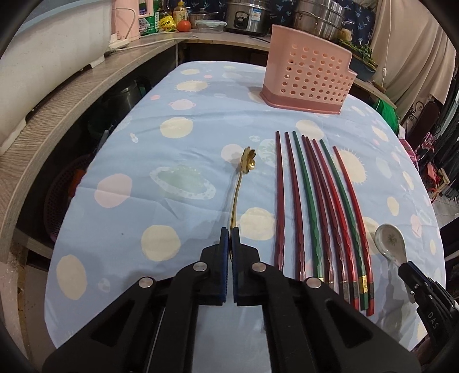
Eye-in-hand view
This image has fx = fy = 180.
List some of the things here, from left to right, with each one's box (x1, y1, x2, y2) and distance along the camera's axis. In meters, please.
- pink plastic basket: [260, 25, 357, 114]; 0.227 m
- red chopstick: [275, 131, 285, 272]; 0.150 m
- red chopstick: [285, 132, 306, 281]; 0.134 m
- green chopstick: [293, 131, 324, 281]; 0.134 m
- red chopstick: [306, 138, 351, 303]; 0.124 m
- red chopstick: [313, 139, 359, 310]; 0.120 m

